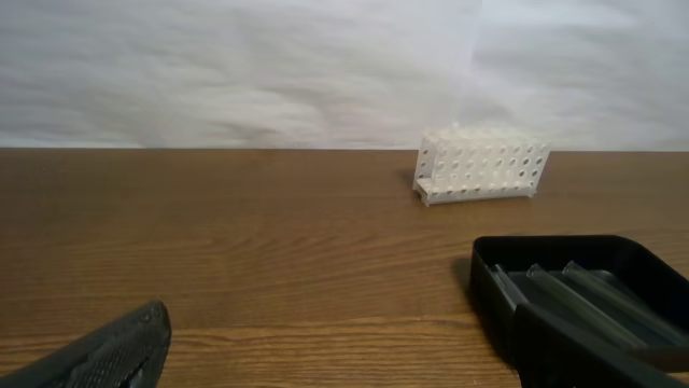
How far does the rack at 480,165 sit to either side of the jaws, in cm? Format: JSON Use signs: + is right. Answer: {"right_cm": 18.1}
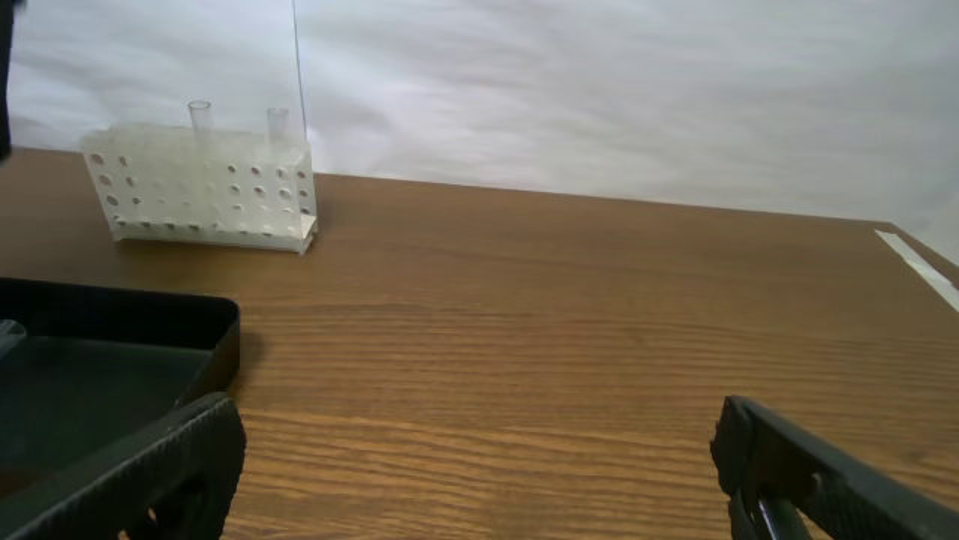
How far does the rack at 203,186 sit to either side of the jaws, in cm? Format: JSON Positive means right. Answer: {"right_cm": -26.6}
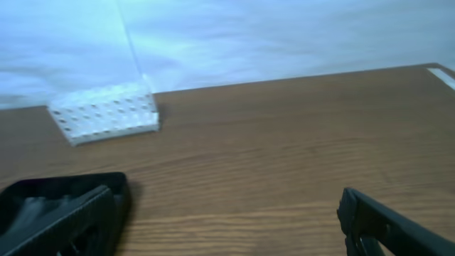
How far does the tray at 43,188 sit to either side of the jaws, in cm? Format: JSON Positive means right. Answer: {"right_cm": -28.4}
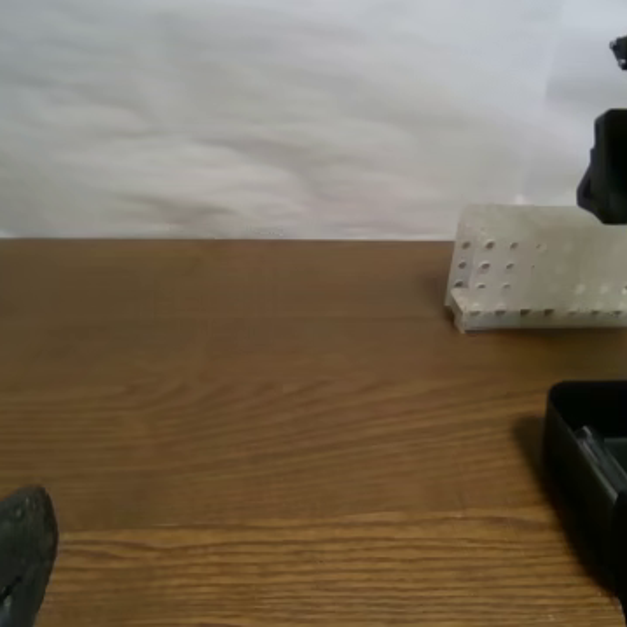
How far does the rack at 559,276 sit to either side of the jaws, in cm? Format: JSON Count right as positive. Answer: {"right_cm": 18.3}
